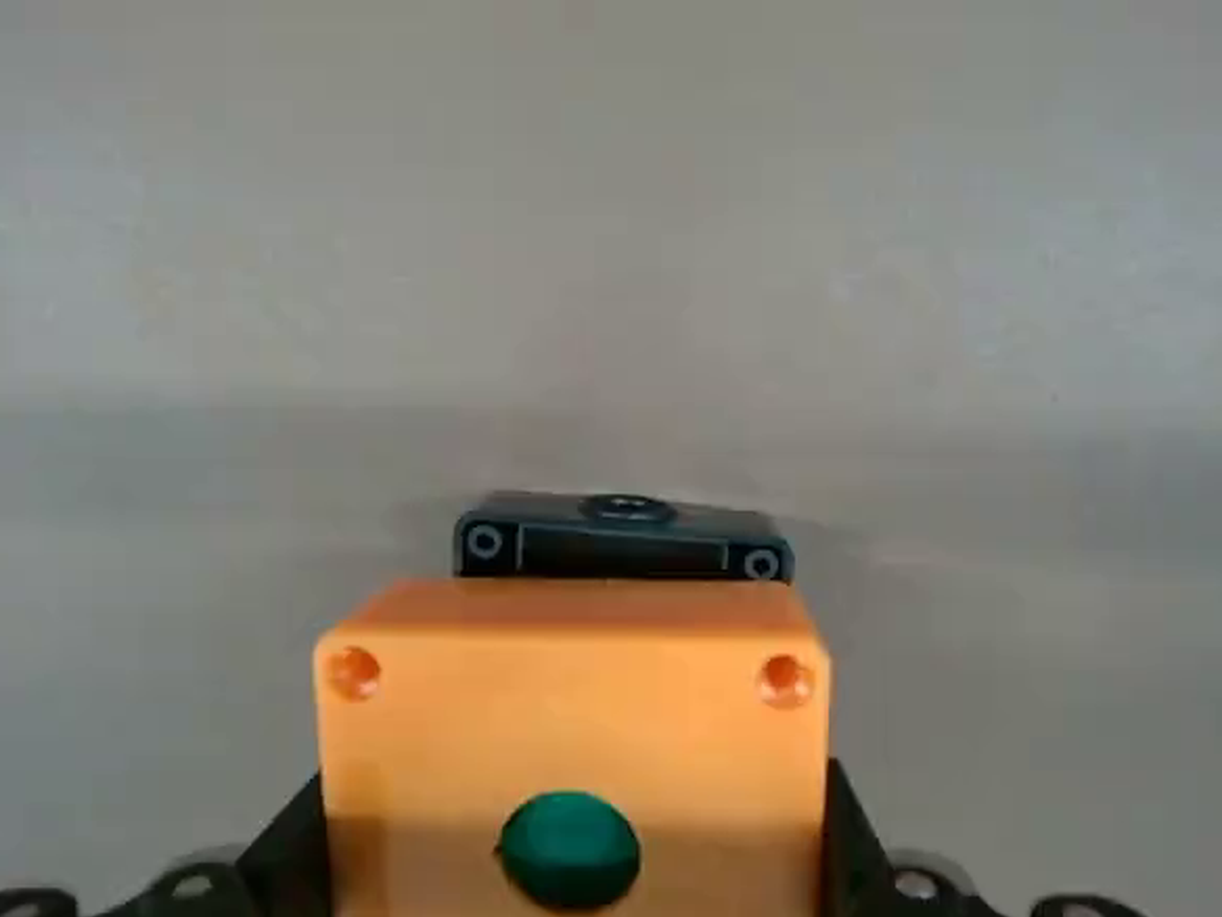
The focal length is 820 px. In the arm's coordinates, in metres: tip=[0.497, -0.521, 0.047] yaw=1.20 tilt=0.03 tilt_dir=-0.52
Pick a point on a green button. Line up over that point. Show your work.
Green button: at (570, 851)
Going straight down, the gripper lands at: (588, 777)
Gap right in the image ≈ 0.000 m
Gap up in the image ≈ 0.003 m
Image right, in the arm's axes = (cos(yaw), sin(yaw)) = (cos(1.20), sin(1.20)) = (0.362, 0.932)
Image up, in the arm's axes = (-sin(yaw), cos(yaw)) = (-0.932, 0.362)
Move = gap right × image right + gap up × image up = 0.000 × (0.362, 0.932) + 0.003 × (-0.932, 0.362) = (-0.003, 0.001) m
New position = tip + move = (0.497, -0.521) + (-0.003, 0.001) = (0.494, -0.520) m
Length of the move = √((-0.003)² + 0.001²) = 0.003 m
Lined up to begin with (within 0.02 m)? 0.003 < 0.02, so yes
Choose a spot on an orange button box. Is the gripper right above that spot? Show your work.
Orange button box: at (566, 710)
Going straight down, the gripper lands at: (588, 777)
Gap right in the image ≈ 0.000 m
Gap up in the image ≈ 0.026 m
Image right, in the arm's axes = (cos(yaw), sin(yaw)) = (cos(1.20), sin(1.20)) = (0.362, 0.932)
Image up, in the arm's axes = (-sin(yaw), cos(yaw)) = (-0.932, 0.362)
Move = gap right × image right + gap up × image up = 0.000 × (0.362, 0.932) + 0.026 × (-0.932, 0.362) = (-0.024, 0.009) m
New position = tip + move = (0.497, -0.521) + (-0.024, 0.009) = (0.473, -0.512) m
Length of the move = √((-0.024)² + 0.009²) = 0.026 m
Lined up (within 0.02 m)? 0.026 ≥ 0.02, so no
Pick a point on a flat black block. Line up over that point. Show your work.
Flat black block: at (626, 539)
Going straight down, the gripper lands at: (588, 777)
Gap right in the image ≈ 0.008 m
Gap up in the image ≈ 0.044 m
Image right, in the arm's axes = (cos(yaw), sin(yaw)) = (cos(1.20), sin(1.20)) = (0.362, 0.932)
Image up, in the arm's axes = (-sin(yaw), cos(yaw)) = (-0.932, 0.362)
Move = gap right × image right + gap up × image up = 0.008 × (0.362, 0.932) + 0.044 × (-0.932, 0.362) = (-0.038, 0.023) m
New position = tip + move = (0.497, -0.521) + (-0.038, 0.023) = (0.459, -0.498) m
Length of the move = √((-0.038)² + 0.023²) = 0.044 m
Lined up to begin with (within 0.02 m)? 0.044 ≥ 0.02, so no
